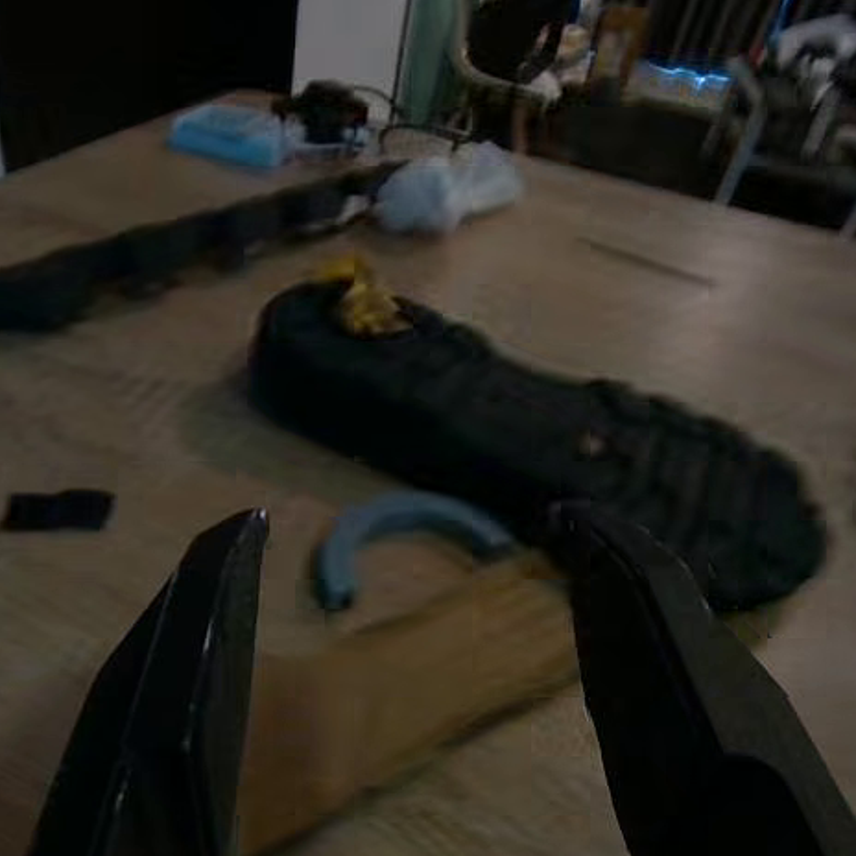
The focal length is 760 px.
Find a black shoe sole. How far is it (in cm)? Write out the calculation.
Pixel: (530, 441)
Edges: (255, 333), (826, 555)
Size in the image = √((826 − 255)² + (555 − 333)²) = 613 px
Real size ≈ 19.4 cm
Depth = focal length × real size ÷ size in the image = 760 × 19.4 ÷ 613 = 24.1 cm
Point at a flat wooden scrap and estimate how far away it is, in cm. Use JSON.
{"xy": [401, 698], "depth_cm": 17.6}
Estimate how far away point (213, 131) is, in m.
0.510
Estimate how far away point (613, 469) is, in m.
0.237
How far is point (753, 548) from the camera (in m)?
0.219
